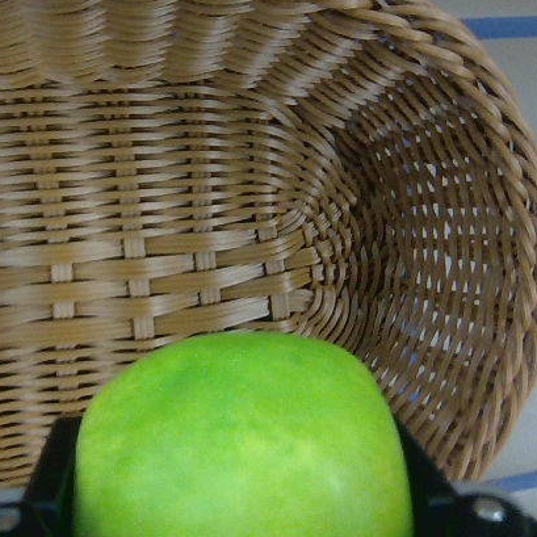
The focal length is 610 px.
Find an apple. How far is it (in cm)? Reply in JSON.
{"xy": [230, 435], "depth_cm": 12.4}
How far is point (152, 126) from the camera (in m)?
0.248
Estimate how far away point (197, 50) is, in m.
0.223
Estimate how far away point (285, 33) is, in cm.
21.4
